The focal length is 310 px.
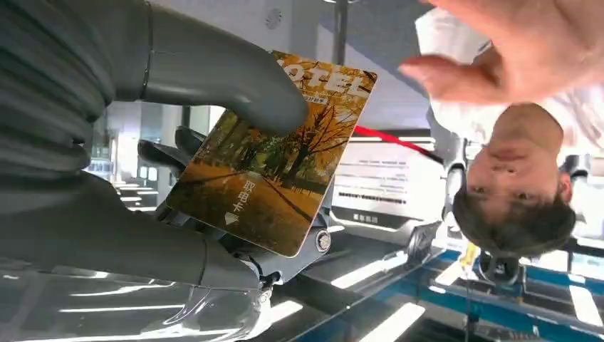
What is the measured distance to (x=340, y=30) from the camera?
1.843 m

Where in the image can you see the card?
(274, 152)

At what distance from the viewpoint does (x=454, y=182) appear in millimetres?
1668
